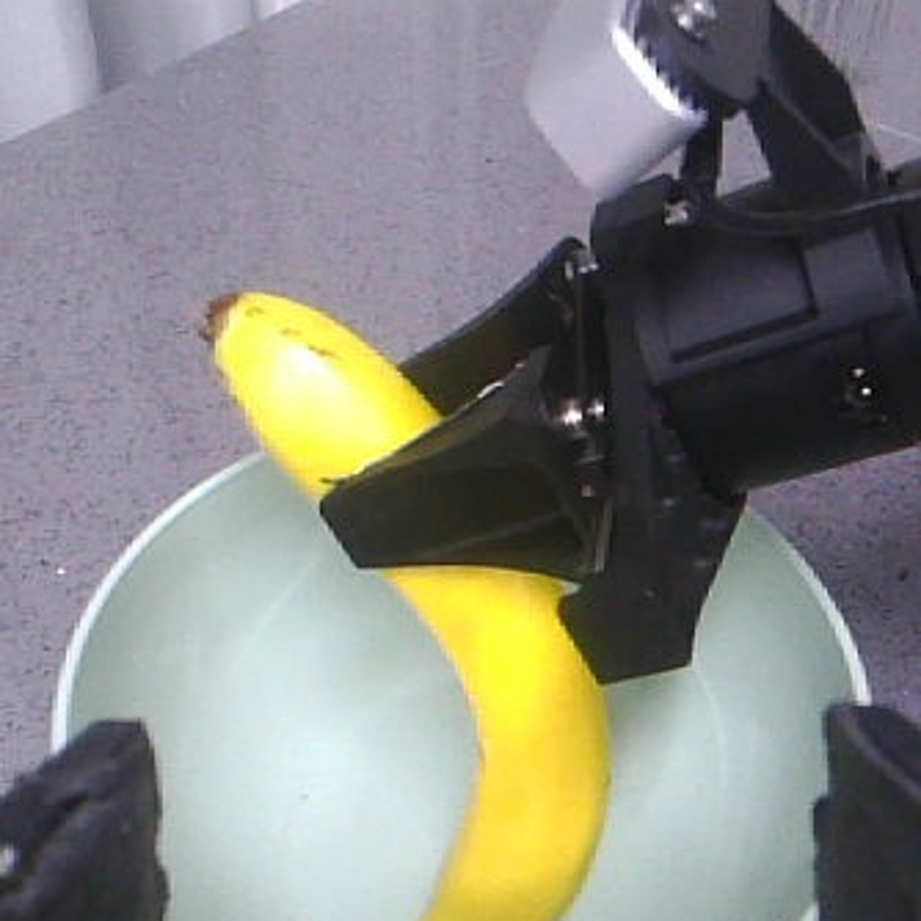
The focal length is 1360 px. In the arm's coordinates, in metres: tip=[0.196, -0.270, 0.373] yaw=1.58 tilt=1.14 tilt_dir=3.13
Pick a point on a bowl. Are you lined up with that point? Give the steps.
Bowl: at (238, 737)
Where the gripper would land if it went straight down: below the picture
Gap right in the picture ≈ -0.050 m
Gap up in the picture ≈ 0.157 m
Picture right, in the arm's axes = (cos(yaw), sin(yaw)) = (cos(1.58), sin(1.58)) = (-0.009, 1.000)
Picture up, in the arm's axes = (-sin(yaw), cos(yaw)) = (-1.000, -0.009)
Move = gap right × picture right + gap up × picture up = -0.050 × (-0.009, 1.000) + 0.157 × (-1.000, -0.009) = (-0.157, -0.051) m
New position = tip + move = (0.196, -0.270) + (-0.157, -0.051) = (0.039, -0.321) m
Distance to move = √((-0.157)² + (-0.051)²) = 0.165 m
Lined up (within 0.02 m)? 0.165 ≥ 0.02, so no
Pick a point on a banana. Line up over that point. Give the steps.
Banana: at (530, 759)
Where the gripper would land if it went straight down: below the picture
Gap right in the picture ≈ 0.024 m
Gap up in the picture ≈ 0.118 m
Picture right, in the arm's axes = (cos(yaw), sin(yaw)) = (cos(1.58), sin(1.58)) = (-0.009, 1.000)
Picture up, in the arm's axes = (-sin(yaw), cos(yaw)) = (-1.000, -0.009)
Move = gap right × picture right + gap up × picture up = 0.024 × (-0.009, 1.000) + 0.118 × (-1.000, -0.009) = (-0.118, 0.023) m
New position = tip + move = (0.196, -0.270) + (-0.118, 0.023) = (0.078, -0.247) m
Distance to move = √((-0.118)² + 0.023²) = 0.120 m
Already lined up (within 0.02 m)? 0.120 ≥ 0.02, so no
